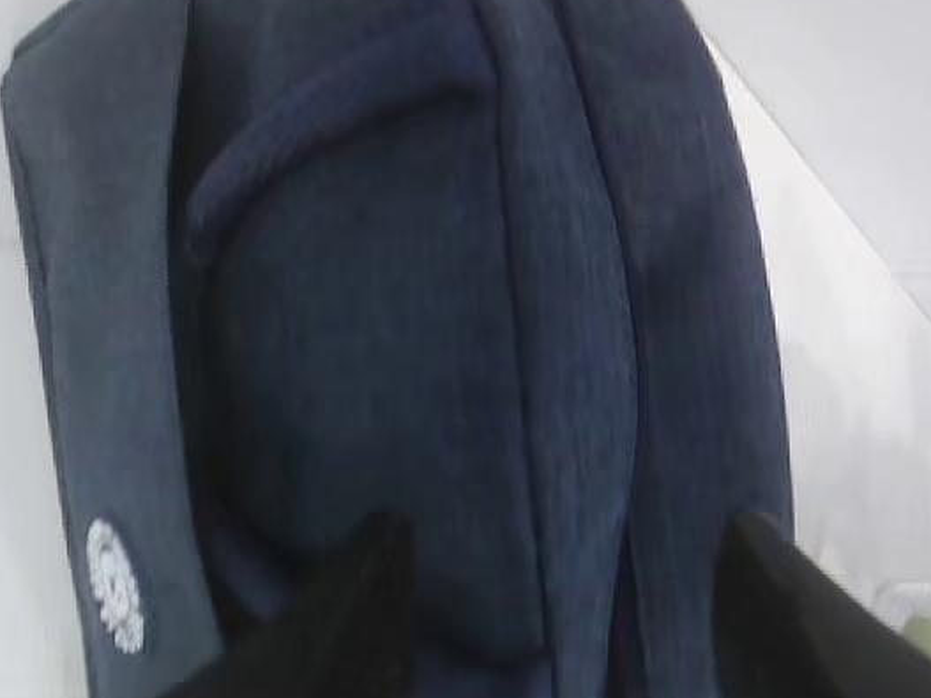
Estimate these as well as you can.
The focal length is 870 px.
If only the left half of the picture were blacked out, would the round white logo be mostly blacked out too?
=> yes
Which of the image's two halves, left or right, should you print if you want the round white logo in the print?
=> left
